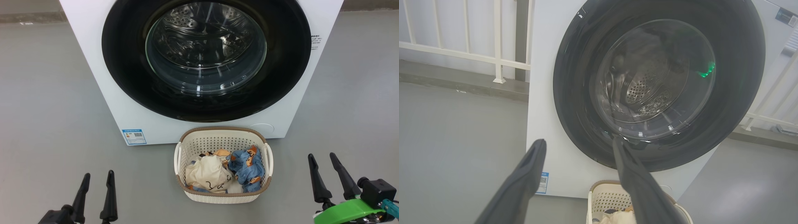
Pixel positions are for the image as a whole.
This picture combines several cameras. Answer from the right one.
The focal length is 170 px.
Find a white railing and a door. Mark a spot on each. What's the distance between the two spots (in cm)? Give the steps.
White railing: at (466, 55), depth ≈ 116.5 cm
Door: at (577, 95), depth ≈ 40.1 cm
Gap in the image plane ≈ 91.5 cm
Depth gap = 116.5 - 40.1 = 76.4 cm
Total distance = √(gap in the image plane² + depth gap²) = √(91.5² + 76.4²) = 119.2 cm
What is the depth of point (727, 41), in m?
0.349
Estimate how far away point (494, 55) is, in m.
1.191
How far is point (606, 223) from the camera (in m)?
0.489
